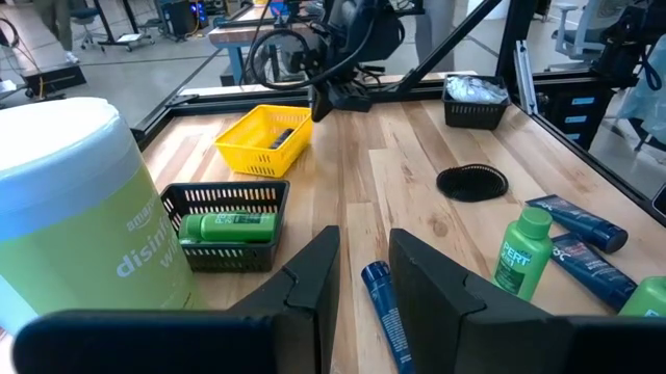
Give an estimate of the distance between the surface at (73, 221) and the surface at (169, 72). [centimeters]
around 417.5 cm

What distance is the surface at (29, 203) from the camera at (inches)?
around 6.0 in

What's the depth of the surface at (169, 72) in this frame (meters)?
around 3.733 m

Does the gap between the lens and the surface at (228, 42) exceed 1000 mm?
yes

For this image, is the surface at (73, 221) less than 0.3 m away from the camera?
yes

